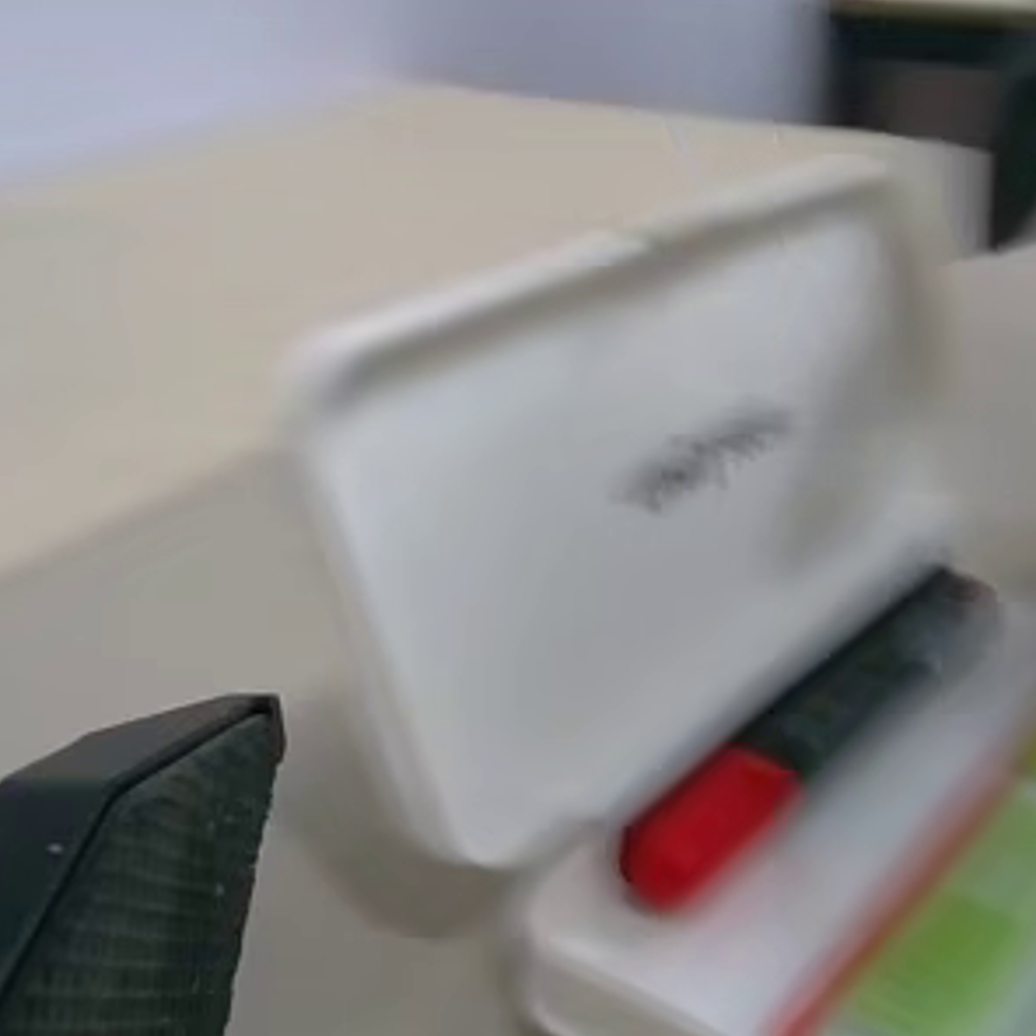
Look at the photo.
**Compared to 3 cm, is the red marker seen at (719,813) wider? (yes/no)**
No.

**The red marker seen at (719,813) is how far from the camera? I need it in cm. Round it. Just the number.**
23

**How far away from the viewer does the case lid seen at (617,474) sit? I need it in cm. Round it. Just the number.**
24

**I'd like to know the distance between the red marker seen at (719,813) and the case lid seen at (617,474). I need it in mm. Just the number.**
60

